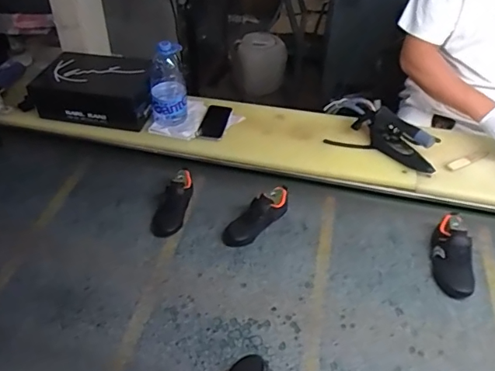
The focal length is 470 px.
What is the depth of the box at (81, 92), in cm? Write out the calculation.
Edges: (26, 86), (151, 102)
Physical span ≈ 37.6 cm
Apparent span = √((151 − 26)² + (102 − 86)²) = 126 px
Depth = focal length × physical span / apparent span = 470 × 37.6 / 126 = 140.3 cm
